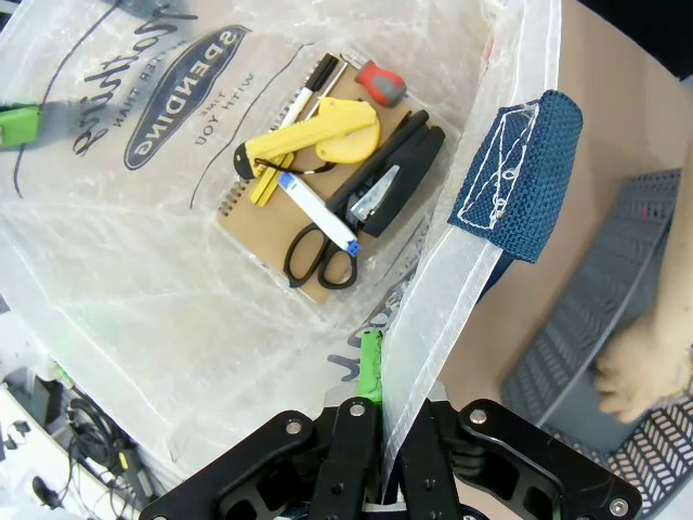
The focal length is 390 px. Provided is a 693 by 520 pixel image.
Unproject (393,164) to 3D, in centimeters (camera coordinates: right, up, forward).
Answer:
(3.4, 6.8, 23.9)

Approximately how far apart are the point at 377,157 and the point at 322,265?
86 mm

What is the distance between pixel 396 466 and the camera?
89 millimetres

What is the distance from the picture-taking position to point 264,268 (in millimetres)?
290

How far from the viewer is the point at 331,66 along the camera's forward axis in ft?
0.85

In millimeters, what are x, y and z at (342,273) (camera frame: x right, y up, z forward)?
(2, -1, 279)

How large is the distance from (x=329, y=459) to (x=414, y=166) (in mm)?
191

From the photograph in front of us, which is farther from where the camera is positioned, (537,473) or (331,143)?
(331,143)

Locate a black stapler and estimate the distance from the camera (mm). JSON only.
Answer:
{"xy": [390, 179], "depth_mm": 241}

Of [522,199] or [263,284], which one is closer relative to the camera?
[522,199]

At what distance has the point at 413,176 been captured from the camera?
237 mm

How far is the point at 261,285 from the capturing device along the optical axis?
28.4 cm

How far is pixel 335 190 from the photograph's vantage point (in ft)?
0.88

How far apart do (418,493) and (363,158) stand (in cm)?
21.0

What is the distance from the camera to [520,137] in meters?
0.08

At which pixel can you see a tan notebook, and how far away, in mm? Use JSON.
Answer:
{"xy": [271, 217], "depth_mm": 282}

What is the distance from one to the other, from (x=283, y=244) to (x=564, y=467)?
24.0 cm

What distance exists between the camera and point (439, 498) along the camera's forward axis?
71 mm
